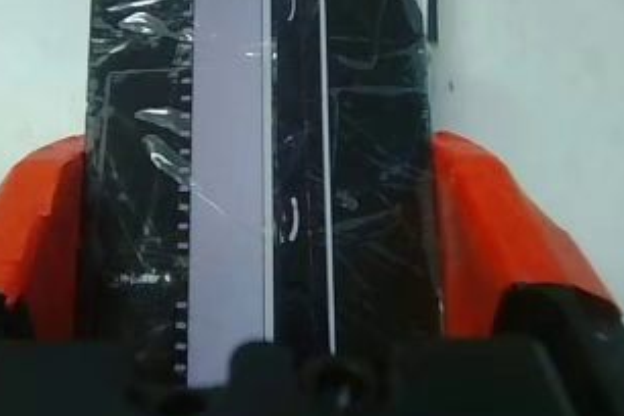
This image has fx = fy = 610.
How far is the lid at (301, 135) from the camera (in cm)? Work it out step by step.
Physical size ≈ 6.3 cm
Endpoints: (88, 135), (429, 135)
Size in the image = 429 - 88 = 341 px
Distance = focal length · physical size / size in the image = 610 · 6.3 / 341 = 11.3 cm
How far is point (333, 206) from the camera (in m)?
0.108
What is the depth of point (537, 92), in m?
0.178
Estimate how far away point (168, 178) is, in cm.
11.1
